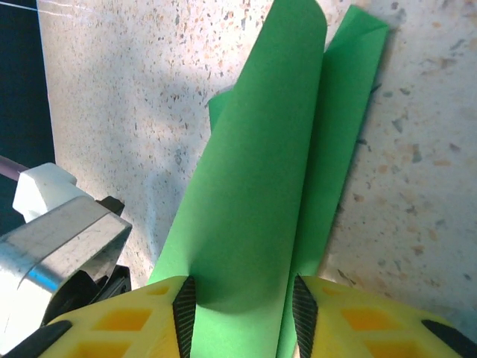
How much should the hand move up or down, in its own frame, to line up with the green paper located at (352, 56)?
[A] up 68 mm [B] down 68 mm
[A]
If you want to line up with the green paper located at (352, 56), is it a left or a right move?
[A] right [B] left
[A]
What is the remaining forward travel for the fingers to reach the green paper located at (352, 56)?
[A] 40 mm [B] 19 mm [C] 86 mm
[B]
